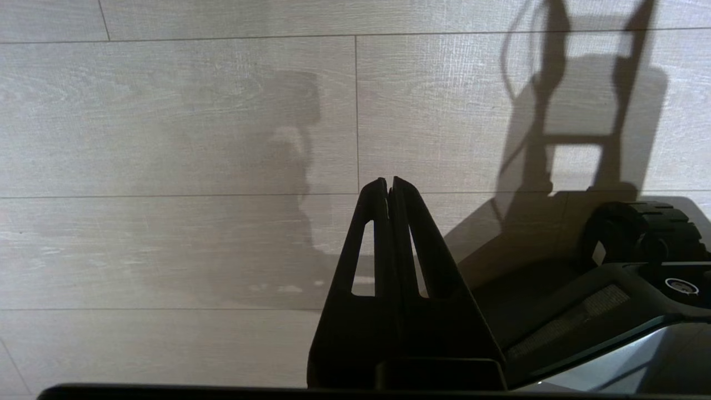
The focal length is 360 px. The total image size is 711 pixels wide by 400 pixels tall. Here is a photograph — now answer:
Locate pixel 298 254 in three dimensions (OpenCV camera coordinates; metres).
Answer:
(-0.084, 0.073, 0.522)

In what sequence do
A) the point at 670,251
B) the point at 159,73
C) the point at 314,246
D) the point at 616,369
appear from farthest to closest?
the point at 314,246, the point at 159,73, the point at 670,251, the point at 616,369

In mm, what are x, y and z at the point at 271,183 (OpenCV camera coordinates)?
(-112, -27, 479)

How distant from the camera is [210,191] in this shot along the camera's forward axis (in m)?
0.486

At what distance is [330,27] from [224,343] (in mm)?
507

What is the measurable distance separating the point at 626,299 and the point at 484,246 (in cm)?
22.6

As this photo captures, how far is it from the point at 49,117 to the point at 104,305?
0.983ft

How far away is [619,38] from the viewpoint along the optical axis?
0.398m

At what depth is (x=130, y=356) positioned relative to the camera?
2.036ft

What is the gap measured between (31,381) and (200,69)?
0.671 m

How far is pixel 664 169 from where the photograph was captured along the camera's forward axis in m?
0.457

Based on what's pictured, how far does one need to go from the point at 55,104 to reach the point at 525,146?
23.06 inches

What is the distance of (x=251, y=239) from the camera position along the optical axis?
20.27 inches

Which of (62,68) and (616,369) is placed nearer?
(616,369)

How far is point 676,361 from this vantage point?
0.887 feet

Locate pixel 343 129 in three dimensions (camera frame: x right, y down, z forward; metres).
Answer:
(-0.017, -0.091, 0.449)

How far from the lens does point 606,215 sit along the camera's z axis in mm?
449

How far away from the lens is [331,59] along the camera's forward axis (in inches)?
16.38

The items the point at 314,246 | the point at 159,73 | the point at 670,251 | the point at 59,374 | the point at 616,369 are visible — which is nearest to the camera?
the point at 616,369

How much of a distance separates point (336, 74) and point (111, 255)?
1.391 ft

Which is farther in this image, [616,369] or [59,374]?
[59,374]

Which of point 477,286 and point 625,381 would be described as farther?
point 477,286

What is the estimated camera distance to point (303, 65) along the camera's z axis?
0.420m
